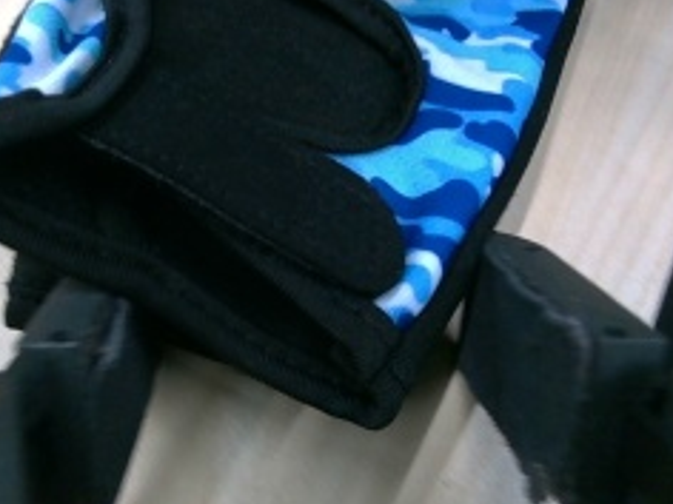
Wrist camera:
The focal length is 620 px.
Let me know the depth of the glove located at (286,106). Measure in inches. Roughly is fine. Approx. 4 inches
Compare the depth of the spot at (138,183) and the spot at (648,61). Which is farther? The spot at (648,61)
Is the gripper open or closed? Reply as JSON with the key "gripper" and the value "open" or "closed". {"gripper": "open"}
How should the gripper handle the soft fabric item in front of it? Pinch a fold of the fabric firmly and lift it slowly so it doesn't slip or snag.
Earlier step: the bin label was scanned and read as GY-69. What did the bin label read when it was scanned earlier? GY-69
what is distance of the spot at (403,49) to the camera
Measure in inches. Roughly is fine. Approx. 5 inches
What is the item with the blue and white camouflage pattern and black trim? A glove
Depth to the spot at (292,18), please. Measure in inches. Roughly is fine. Approx. 5 inches
